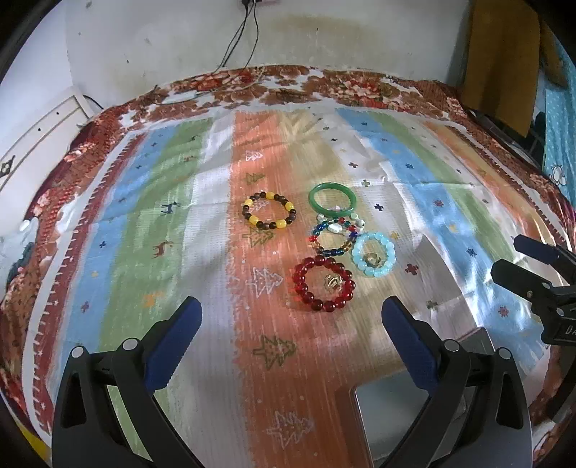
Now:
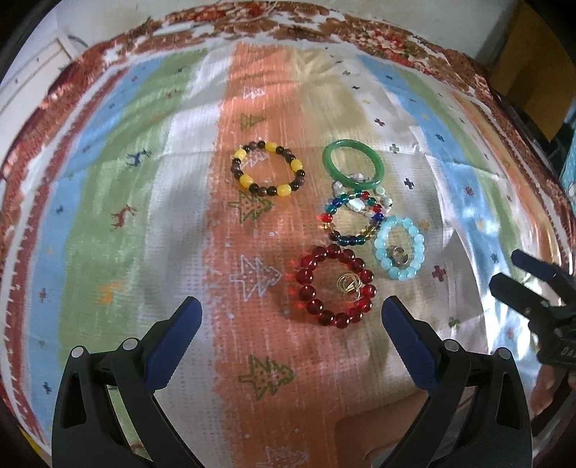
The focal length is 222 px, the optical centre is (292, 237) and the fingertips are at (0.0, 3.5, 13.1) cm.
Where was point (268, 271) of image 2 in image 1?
[272, 277]
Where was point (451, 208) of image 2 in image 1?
[421, 220]
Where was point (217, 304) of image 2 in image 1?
[237, 300]
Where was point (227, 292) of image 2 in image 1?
[244, 292]
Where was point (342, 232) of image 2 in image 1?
[325, 247]
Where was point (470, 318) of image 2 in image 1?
[448, 300]
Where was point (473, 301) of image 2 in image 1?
[449, 287]
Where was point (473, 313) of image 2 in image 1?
[450, 296]
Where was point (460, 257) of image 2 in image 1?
[431, 255]
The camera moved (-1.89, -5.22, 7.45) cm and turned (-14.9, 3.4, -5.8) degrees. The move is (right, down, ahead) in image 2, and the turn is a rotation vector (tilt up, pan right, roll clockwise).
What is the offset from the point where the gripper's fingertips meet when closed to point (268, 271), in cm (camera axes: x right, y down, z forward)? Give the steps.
Match in image 1: (272, 277)
Lens distortion: small
Corrected for the turn = (272, 277) rotated by (14.9, -3.4, 5.8) degrees = (258, 216)
Disparity in y = 216 - 271 = -55 px
Pixels from centre = 216 - 237 = -21 px
Depth = (focal length * move down - pixels from centre * move ahead) / disparity = (222 * (-5.22) - (-21) * 7.45) / (-55) = (-1158.84 - (-156.45)) / (-55) = -1002.39 / (-55) = 18.2 cm
Right of the camera = (x - centre x) * depth / focal length = (268 - 292) * 18.2 / 222 = -2.0 cm
Down from the camera = (y - centre y) * depth / focal length = (271 - 237) * 18.2 / 222 = 2.8 cm
Offset = (right, down, depth) - fingertips = (-2.0, 2.8, 18.2) - (0.0, 3.5, 13.1) = (-2.0, -0.7, 5.1) cm
Between the fingers? no
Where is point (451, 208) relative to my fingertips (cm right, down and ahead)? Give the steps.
Match in image 1: (421, 220)
Lens distortion: too large to triangulate
Depth by eye ≈ 24.3 cm
Right of the camera ≈ 21.8 cm
Down from the camera ≈ -3.9 cm
Offset = (right, down, depth) - fingertips = (21.8, -3.9, 24.3) - (0.0, 3.5, 13.1) = (21.8, -7.4, 11.2) cm
Between the fingers? no
